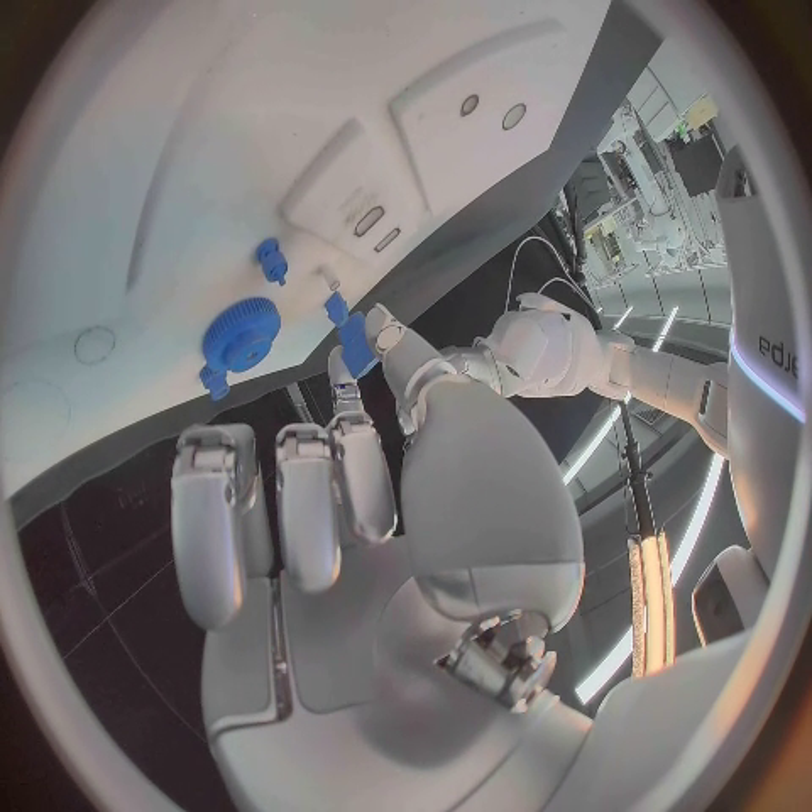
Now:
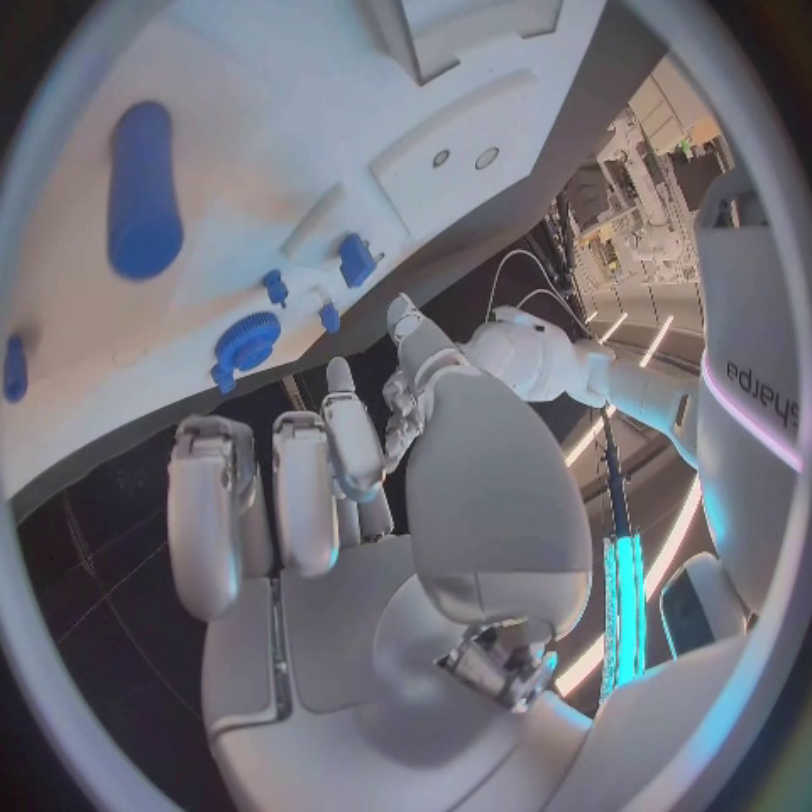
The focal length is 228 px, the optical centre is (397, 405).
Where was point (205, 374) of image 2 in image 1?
[193, 377]
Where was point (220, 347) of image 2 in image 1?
[208, 342]
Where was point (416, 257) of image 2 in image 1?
[432, 242]
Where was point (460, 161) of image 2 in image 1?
[488, 114]
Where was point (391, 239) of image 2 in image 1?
[408, 210]
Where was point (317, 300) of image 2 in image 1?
[322, 285]
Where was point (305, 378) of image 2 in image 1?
[310, 386]
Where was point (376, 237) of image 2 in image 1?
[392, 205]
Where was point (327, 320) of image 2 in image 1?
[334, 314]
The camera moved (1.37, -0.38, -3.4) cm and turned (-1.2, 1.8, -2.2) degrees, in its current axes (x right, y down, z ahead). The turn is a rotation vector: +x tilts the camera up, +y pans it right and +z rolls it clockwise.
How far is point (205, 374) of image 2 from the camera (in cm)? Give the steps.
Match in image 1: (193, 377)
Lens distortion: too large to triangulate
Estimated depth ≈ 16.7 cm
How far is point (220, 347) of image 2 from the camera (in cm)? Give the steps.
Match in image 1: (208, 342)
Lens distortion: too large to triangulate
Estimated depth ≈ 14.5 cm
